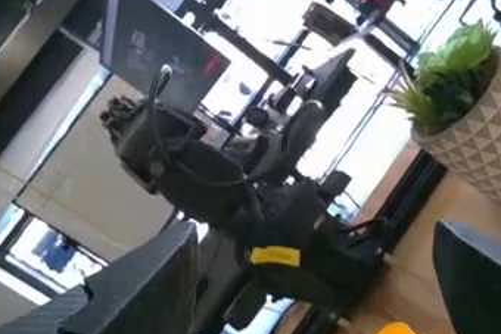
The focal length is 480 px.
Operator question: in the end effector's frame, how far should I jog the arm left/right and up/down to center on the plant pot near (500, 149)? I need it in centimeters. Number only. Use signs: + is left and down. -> -20.8, 10.0
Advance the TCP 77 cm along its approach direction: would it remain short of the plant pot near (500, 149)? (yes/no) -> No
